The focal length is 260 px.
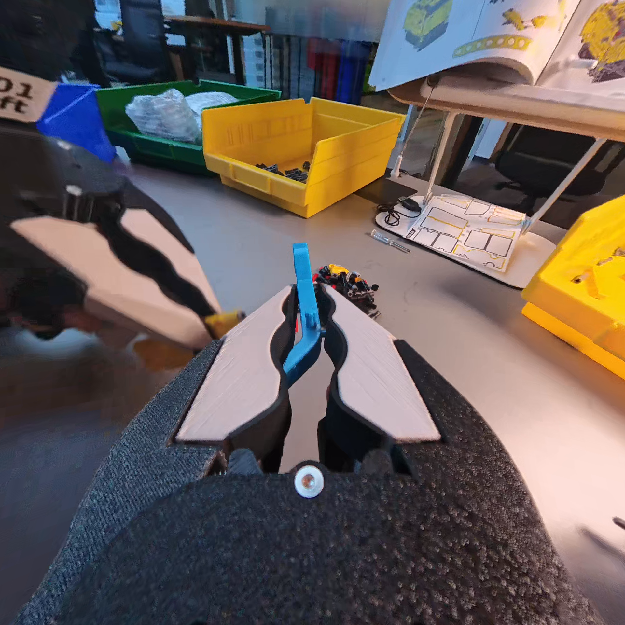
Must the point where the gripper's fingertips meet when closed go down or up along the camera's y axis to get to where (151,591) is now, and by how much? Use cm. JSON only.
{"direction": "down", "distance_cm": 5.6}

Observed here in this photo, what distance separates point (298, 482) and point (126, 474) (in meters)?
0.037

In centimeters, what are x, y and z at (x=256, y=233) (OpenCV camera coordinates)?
(-7.5, -10.5, 35.1)

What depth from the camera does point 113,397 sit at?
18.4 cm

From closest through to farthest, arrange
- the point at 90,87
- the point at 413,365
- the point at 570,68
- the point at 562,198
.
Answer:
the point at 413,365, the point at 570,68, the point at 90,87, the point at 562,198

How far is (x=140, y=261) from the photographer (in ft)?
0.491

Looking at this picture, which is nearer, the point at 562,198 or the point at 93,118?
the point at 93,118

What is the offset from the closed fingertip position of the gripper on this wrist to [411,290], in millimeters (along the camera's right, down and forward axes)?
(109, -10, 137)

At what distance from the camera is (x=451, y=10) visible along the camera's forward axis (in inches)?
9.65

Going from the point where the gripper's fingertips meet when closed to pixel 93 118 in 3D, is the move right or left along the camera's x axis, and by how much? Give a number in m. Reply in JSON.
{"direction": "left", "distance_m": 0.347}

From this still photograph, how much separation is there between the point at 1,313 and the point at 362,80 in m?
5.504

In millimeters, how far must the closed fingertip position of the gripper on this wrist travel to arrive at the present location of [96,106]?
559

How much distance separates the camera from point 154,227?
15.5 cm

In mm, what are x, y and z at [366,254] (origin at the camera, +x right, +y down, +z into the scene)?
(68, -74, 335)

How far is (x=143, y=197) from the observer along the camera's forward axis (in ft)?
0.546

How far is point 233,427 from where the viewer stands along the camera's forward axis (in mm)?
65

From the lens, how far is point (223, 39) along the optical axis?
3993mm

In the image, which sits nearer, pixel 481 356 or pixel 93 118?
pixel 481 356

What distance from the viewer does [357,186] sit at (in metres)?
0.466

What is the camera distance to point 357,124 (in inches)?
20.44

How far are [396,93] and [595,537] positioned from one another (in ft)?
1.363

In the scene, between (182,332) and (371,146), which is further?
(371,146)

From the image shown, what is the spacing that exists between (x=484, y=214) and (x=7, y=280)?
49.2 centimetres

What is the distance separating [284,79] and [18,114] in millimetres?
6161

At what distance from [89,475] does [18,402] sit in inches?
3.20

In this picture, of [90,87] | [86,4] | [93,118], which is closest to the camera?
[86,4]

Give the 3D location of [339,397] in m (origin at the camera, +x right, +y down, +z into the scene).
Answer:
(0.007, 0.024, 0.073)
